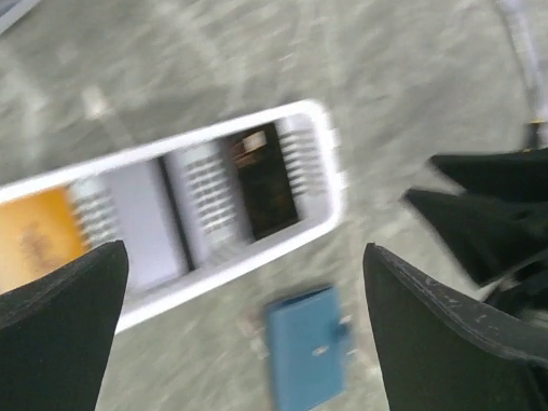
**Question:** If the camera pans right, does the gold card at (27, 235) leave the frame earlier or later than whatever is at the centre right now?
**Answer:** earlier

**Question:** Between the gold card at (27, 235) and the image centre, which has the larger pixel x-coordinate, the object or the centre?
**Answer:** the centre

